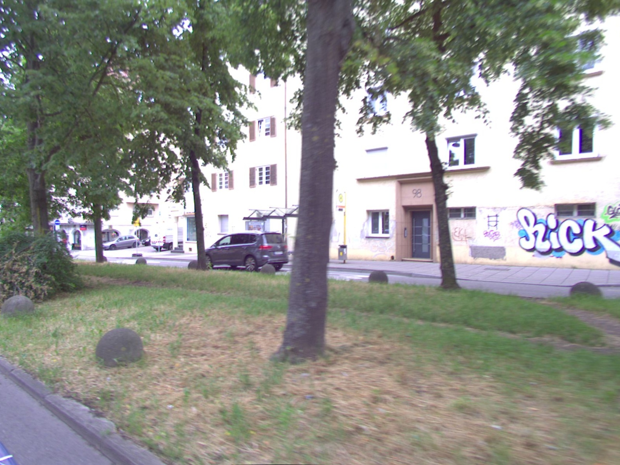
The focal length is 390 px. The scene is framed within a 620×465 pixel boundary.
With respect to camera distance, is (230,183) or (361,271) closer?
(361,271)

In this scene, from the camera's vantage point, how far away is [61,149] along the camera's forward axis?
29.6ft

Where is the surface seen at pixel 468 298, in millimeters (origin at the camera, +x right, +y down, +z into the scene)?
(2525, 1035, 6423)

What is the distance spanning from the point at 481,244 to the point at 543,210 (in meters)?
2.53

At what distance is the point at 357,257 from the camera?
2056 centimetres

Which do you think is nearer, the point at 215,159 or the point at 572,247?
the point at 215,159

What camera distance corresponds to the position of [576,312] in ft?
18.2

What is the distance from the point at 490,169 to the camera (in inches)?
660

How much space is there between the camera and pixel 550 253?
1558 centimetres

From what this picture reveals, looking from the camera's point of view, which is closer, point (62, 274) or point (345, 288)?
point (345, 288)

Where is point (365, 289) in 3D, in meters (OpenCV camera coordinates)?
(1.10, 1.10, 7.78)

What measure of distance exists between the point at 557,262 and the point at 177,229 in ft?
84.4

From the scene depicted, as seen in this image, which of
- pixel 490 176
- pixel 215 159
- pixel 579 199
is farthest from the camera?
pixel 490 176

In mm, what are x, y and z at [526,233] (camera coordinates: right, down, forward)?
(8515, 48, 16045)

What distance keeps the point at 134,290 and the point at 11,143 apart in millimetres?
8692

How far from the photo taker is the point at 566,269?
14.6 meters

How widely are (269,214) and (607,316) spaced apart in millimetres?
15770

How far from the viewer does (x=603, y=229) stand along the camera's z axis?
14624mm

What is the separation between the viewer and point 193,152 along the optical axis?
40.4 ft

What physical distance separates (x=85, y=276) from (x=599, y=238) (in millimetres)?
17273

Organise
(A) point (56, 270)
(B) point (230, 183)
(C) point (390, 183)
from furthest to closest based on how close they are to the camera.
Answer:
(B) point (230, 183)
(C) point (390, 183)
(A) point (56, 270)

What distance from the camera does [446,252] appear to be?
8011mm

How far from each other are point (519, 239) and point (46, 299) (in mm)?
16288
